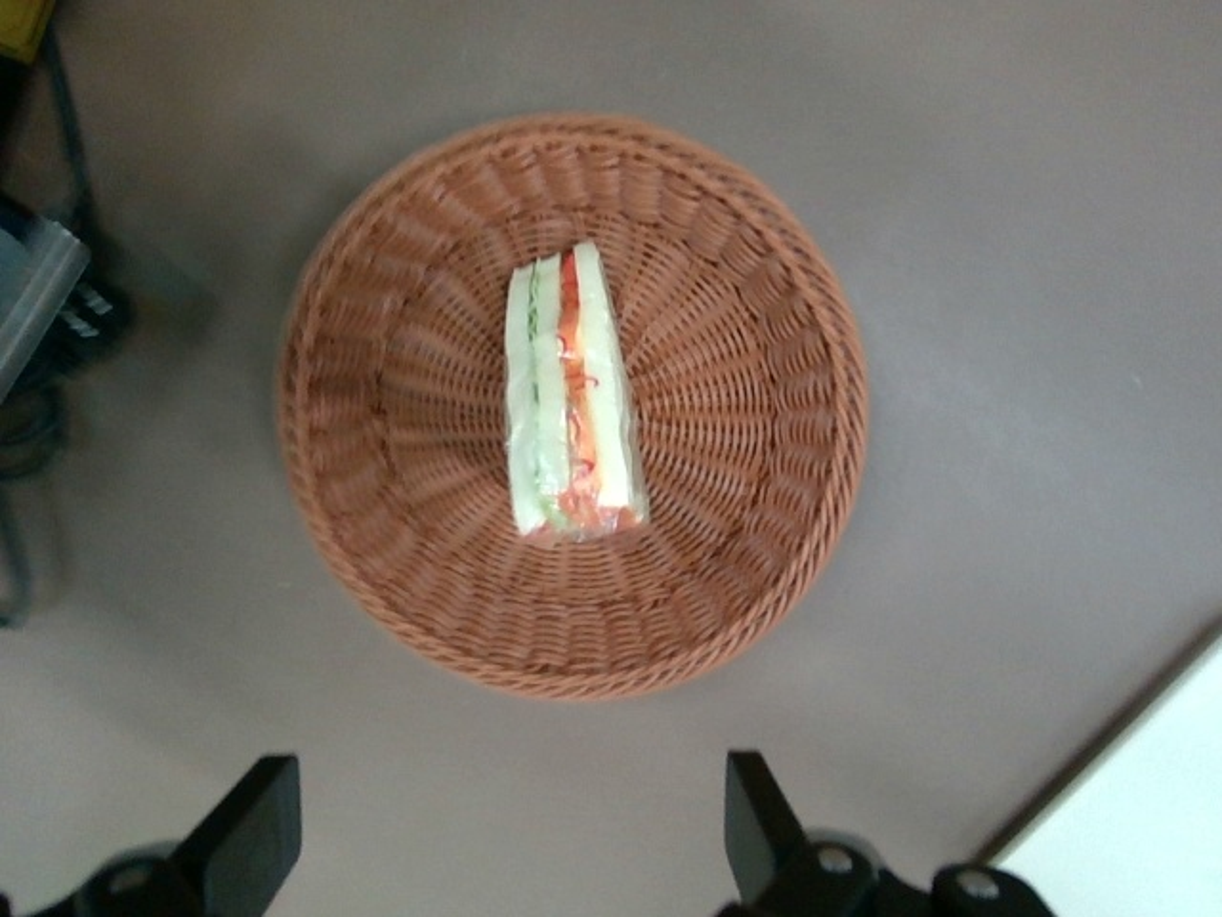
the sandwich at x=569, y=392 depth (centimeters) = 32.2
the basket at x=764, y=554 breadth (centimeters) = 29.1
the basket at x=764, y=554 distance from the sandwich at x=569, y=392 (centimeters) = 15.0
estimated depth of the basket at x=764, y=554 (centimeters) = 40.0
